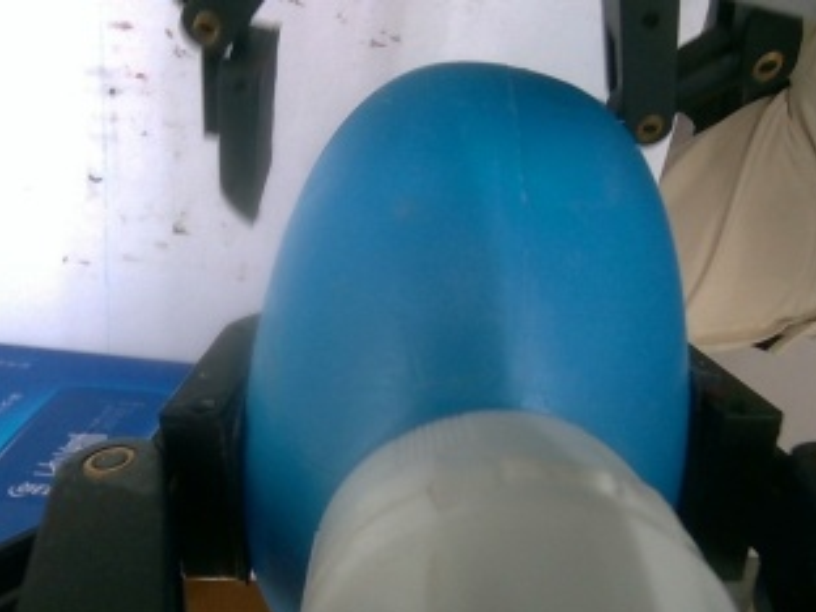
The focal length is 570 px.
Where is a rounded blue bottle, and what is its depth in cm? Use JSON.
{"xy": [474, 291], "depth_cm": 7.2}
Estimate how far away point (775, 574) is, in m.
0.071
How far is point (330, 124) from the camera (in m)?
0.298
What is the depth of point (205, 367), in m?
0.089
